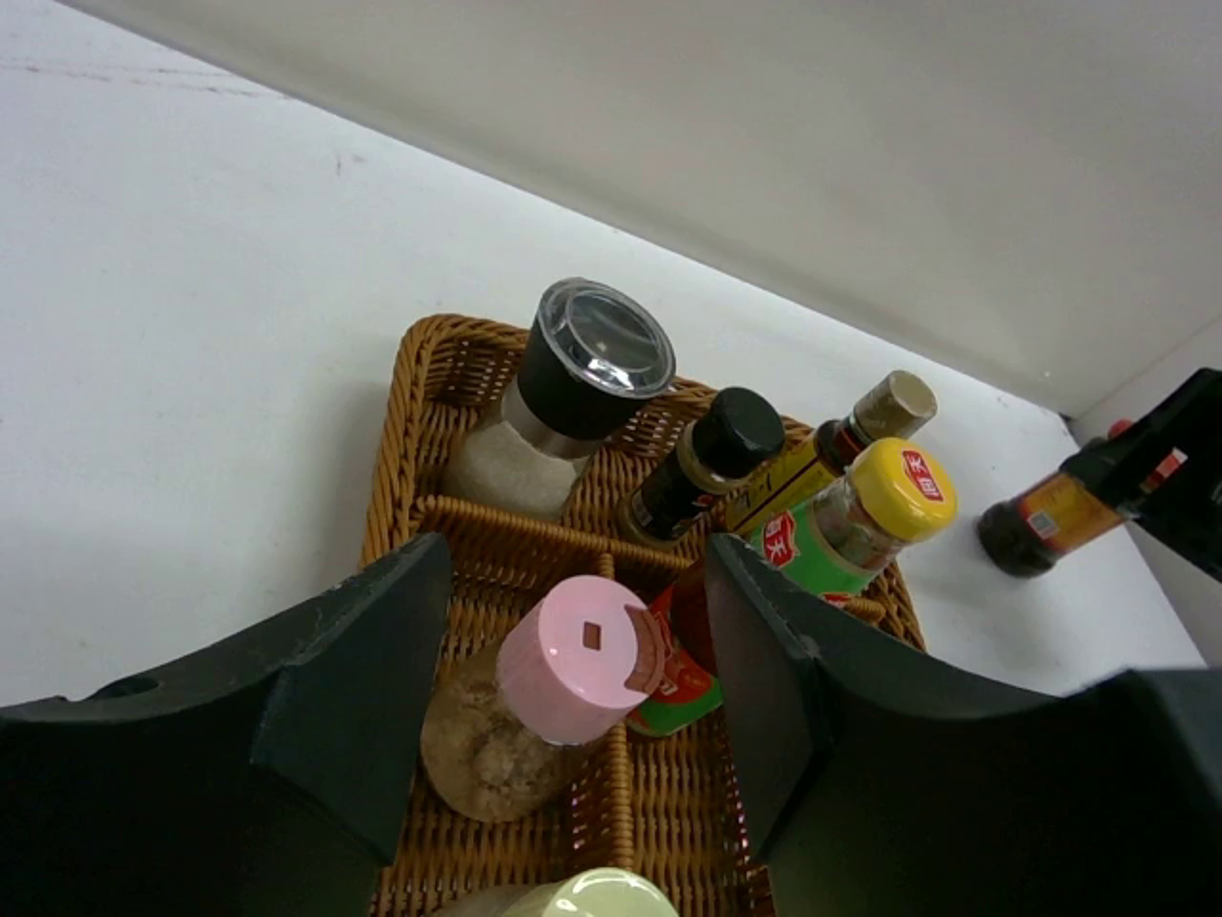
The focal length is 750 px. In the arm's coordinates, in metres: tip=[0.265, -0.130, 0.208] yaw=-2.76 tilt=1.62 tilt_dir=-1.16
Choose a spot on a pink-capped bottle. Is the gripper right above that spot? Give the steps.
Pink-capped bottle: at (575, 660)
Where the gripper would land: (342, 829)
Error right in the image ≈ 0.038 m
Error up in the image ≈ 0.023 m
Image right, in the arm's axes = (cos(yaw), sin(yaw)) = (cos(-2.76), sin(-2.76)) = (-0.928, -0.372)
Image up, in the arm's axes = (-sin(yaw), cos(yaw)) = (0.372, -0.928)
Move = error right × image right + error up × image up = 0.038 × (-0.928, -0.372) + 0.023 × (0.372, -0.928) = (-0.027, -0.035) m
Target = tip + move = (0.265, -0.130) + (-0.027, -0.035) = (0.238, -0.165) m
Length of the move = √((-0.027)² + (-0.035)²) = 0.044 m
Lined up (within 0.02 m)? 0.044 ≥ 0.02, so no
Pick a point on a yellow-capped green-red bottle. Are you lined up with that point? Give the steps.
Yellow-capped green-red bottle: at (860, 518)
Where the gripper would land: (342, 829)
Error right in the image ≈ 0.105 m
Error up in the image ≈ 0.057 m
Image right, in the arm's axes = (cos(yaw), sin(yaw)) = (cos(-2.76), sin(-2.76)) = (-0.928, -0.372)
Image up, in the arm's axes = (-sin(yaw), cos(yaw)) = (0.372, -0.928)
Move = error right × image right + error up × image up = 0.105 × (-0.928, -0.372) + 0.057 × (0.372, -0.928) = (-0.076, -0.092) m
Target = tip + move = (0.265, -0.130) + (-0.076, -0.092) = (0.189, -0.222) m
Length of the move = √((-0.076)² + (-0.092)²) = 0.119 m
Lined up (within 0.02 m)? 0.119 ≥ 0.02, so no
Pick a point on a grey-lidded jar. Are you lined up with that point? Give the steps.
Grey-lidded jar: at (569, 379)
Where the gripper would land: (342, 829)
Error right in the image ≈ 0.025 m
Error up in the image ≈ 0.129 m
Image right, in the arm's axes = (cos(yaw), sin(yaw)) = (cos(-2.76), sin(-2.76)) = (-0.928, -0.372)
Image up, in the arm's axes = (-sin(yaw), cos(yaw)) = (0.372, -0.928)
Move = error right × image right + error up × image up = 0.025 × (-0.928, -0.372) + 0.129 × (0.372, -0.928) = (0.025, -0.129) m
Target = tip + move = (0.265, -0.130) + (0.025, -0.129) = (0.290, -0.259) m
Length of the move = √(0.025² + (-0.129)²) = 0.131 m
Lined up (within 0.02 m)? 0.131 ≥ 0.02, so no
